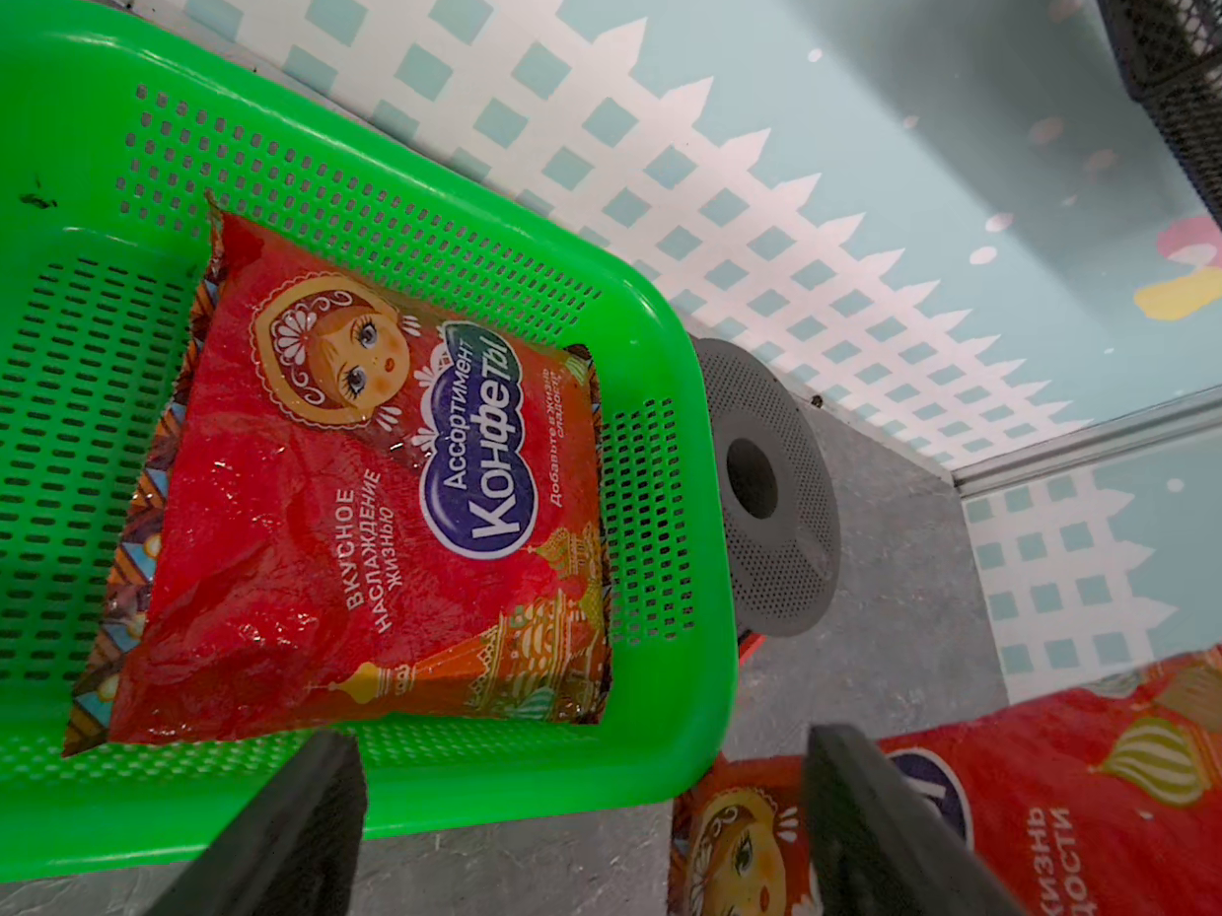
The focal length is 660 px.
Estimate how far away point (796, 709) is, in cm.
50.1
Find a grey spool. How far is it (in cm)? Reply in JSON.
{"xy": [771, 468], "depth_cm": 47.7}
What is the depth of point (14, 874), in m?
0.16
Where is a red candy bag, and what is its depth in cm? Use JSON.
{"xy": [363, 567], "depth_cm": 28.8}
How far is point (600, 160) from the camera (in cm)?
49.2
